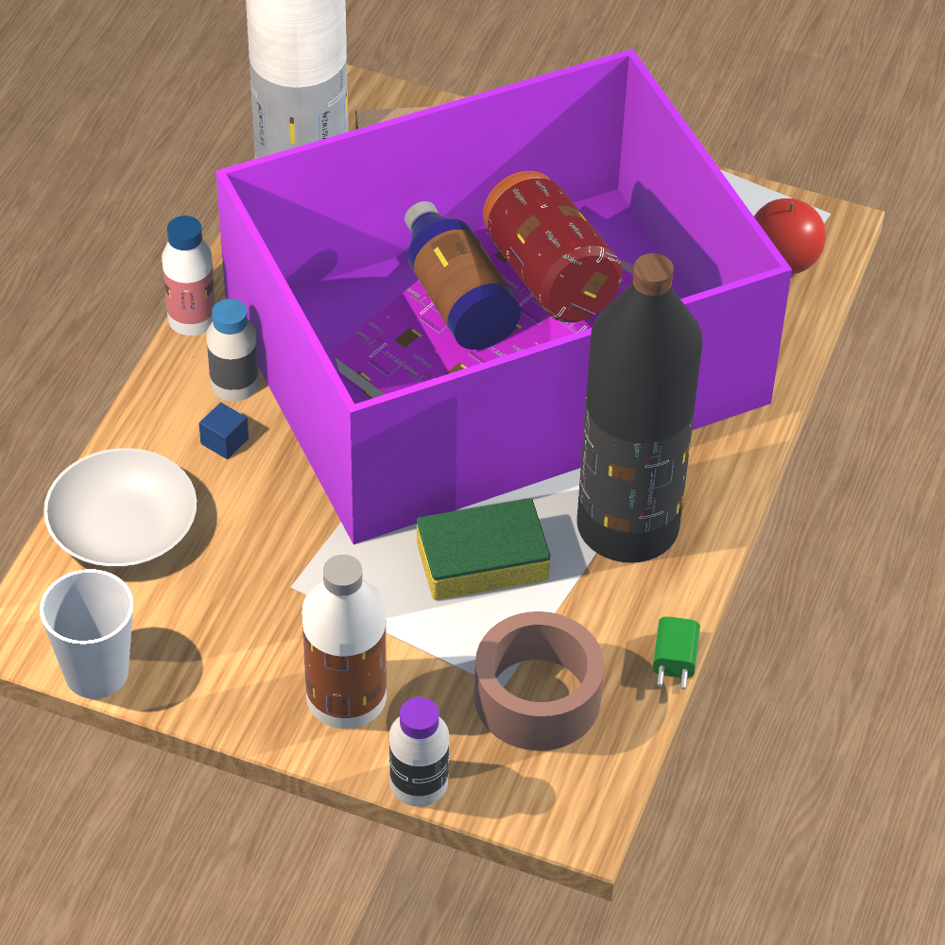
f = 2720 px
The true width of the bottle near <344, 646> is 0.06 m.
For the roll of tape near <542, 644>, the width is 0.10 m.
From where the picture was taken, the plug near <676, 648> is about 2.20 m away.
